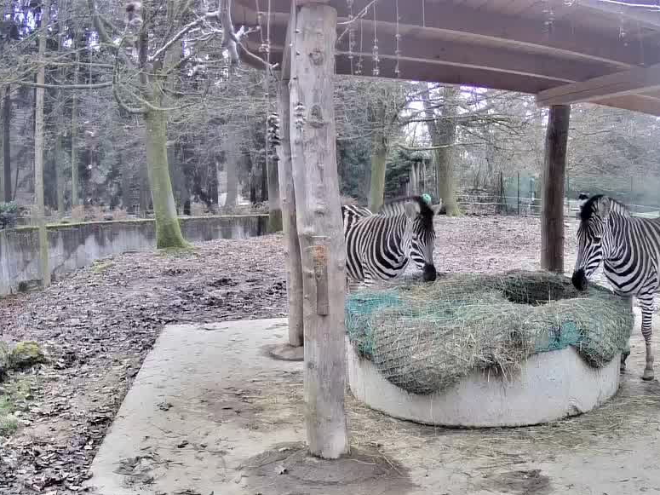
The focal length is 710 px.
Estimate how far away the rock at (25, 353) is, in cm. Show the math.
Edges: (8, 355), (45, 355)
Actual size: about 39.1 cm
Size in the image = 45 - 8 = 37 px
Depth = focal length * actual size / size in the image = 710 * 39.1 / 37 = 750.3 cm
